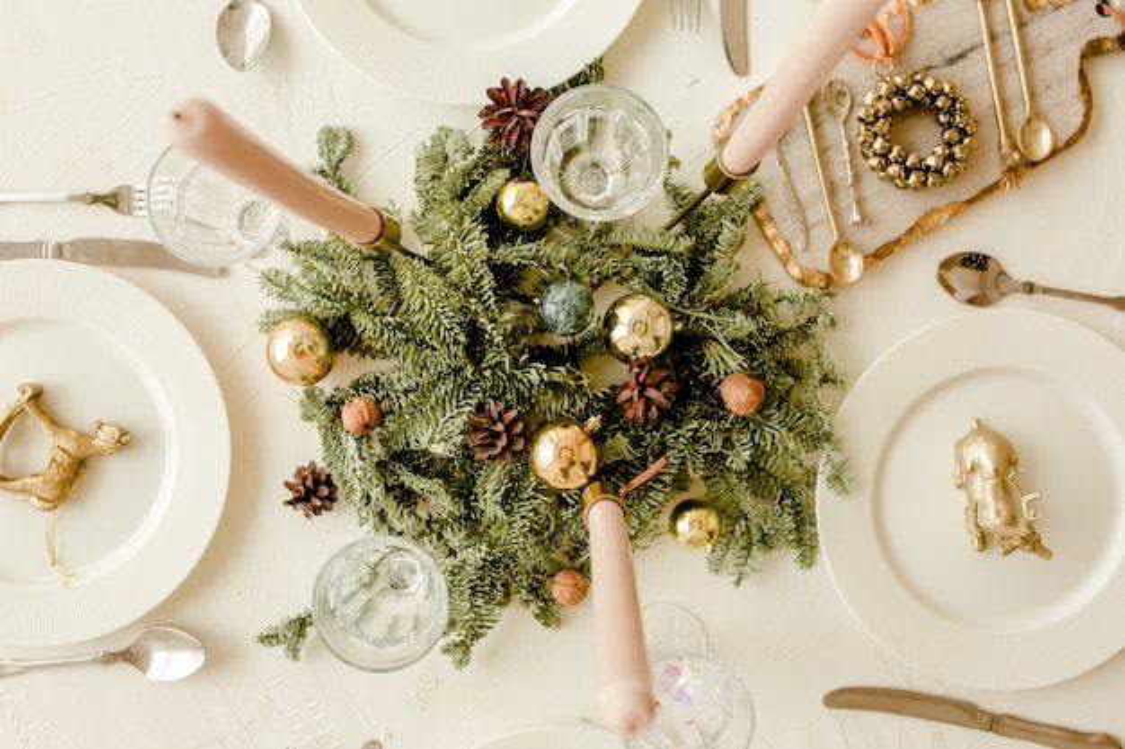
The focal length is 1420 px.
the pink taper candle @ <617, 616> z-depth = 30.8 in
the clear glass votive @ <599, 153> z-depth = 39.5 in
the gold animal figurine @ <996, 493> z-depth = 39.1 in
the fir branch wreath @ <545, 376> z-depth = 37.8 in
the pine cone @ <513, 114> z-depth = 39.1 in
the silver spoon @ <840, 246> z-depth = 40.7 in
